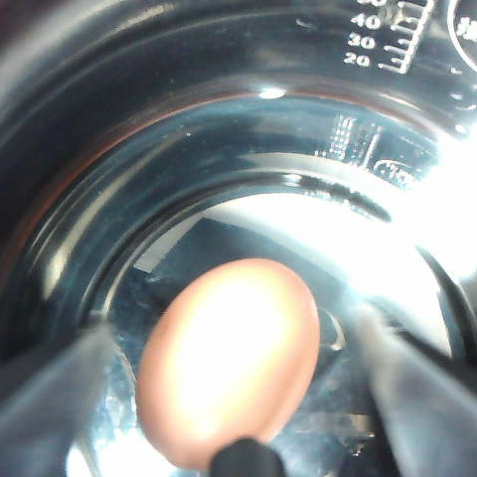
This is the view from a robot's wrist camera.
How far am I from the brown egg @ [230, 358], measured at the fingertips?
The distance separating the brown egg @ [230, 358] from the fingertips is 3.3 cm.
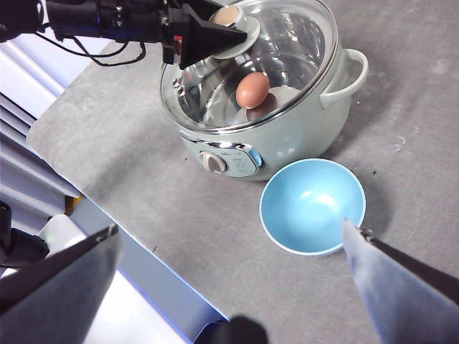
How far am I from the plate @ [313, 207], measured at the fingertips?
The distance separating the plate @ [313, 207] from the fingertips is 29.7 cm.
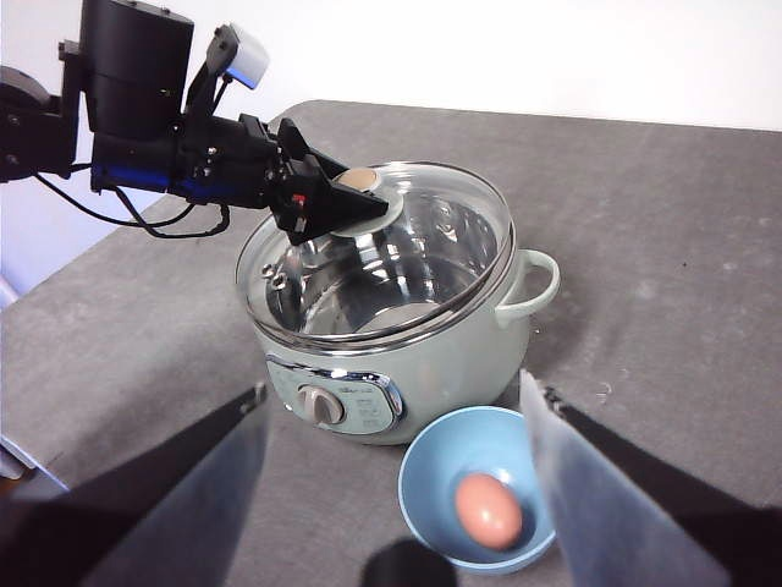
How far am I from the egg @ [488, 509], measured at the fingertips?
The distance separating the egg @ [488, 509] from the fingertips is 29.0 cm.
